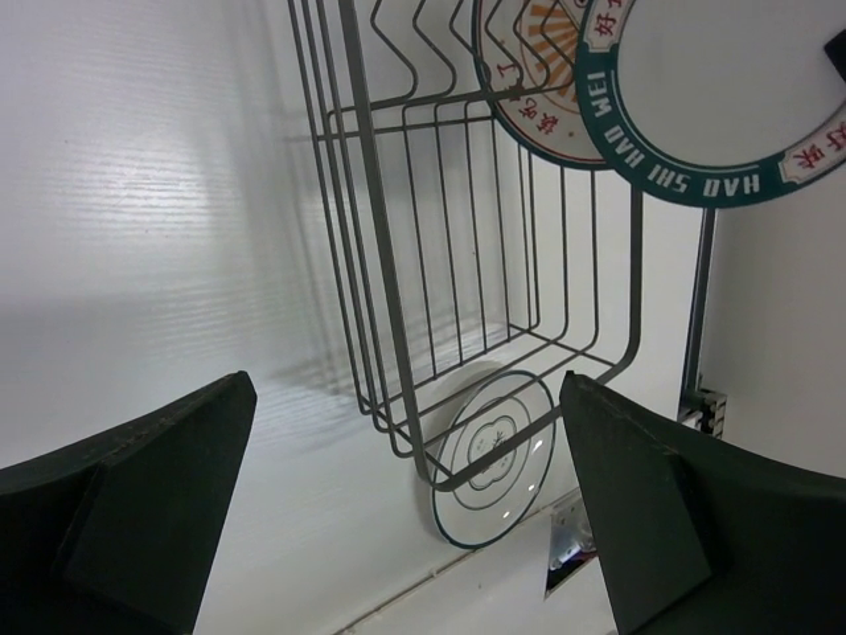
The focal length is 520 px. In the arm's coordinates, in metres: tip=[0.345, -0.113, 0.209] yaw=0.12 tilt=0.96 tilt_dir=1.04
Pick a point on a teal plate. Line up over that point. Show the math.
Teal plate: at (714, 107)
Where the gripper would land: (186, 309)
Error right in the image: about 0.262 m
Error up in the image: about 0.116 m
Image right, in the arm's axes = (cos(yaw), sin(yaw)) = (cos(0.12), sin(0.12)) = (0.993, 0.120)
Image up, in the arm's axes = (-sin(yaw), cos(yaw)) = (-0.120, 0.993)
Move = error right * image right + error up * image up = 0.262 * (0.993, 0.120) + 0.116 * (-0.120, 0.993) = (0.246, 0.147) m
New position = tip + move = (0.345, -0.113) + (0.246, 0.147) = (0.591, 0.034) m
Length of the move = sqrt(0.246^2 + 0.147^2) = 0.287 m
Lined up before moving (within 0.02 m)? 0.287 >= 0.02, so no
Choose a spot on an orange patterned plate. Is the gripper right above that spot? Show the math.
Orange patterned plate: at (536, 73)
Where the gripper would land: (186, 309)
Error right in the image: about 0.239 m
Error up in the image: about 0.159 m
Image right, in the arm's axes = (cos(yaw), sin(yaw)) = (cos(0.12), sin(0.12)) = (0.993, 0.120)
Image up, in the arm's axes = (-sin(yaw), cos(yaw)) = (-0.120, 0.993)
Move = error right * image right + error up * image up = 0.239 * (0.993, 0.120) + 0.159 * (-0.120, 0.993) = (0.218, 0.187) m
New position = tip + move = (0.345, -0.113) + (0.218, 0.187) = (0.563, 0.074) m
Length of the move = sqrt(0.218^2 + 0.187^2) = 0.287 m
Lined up (within 0.02 m)? 0.287 >= 0.02, so no
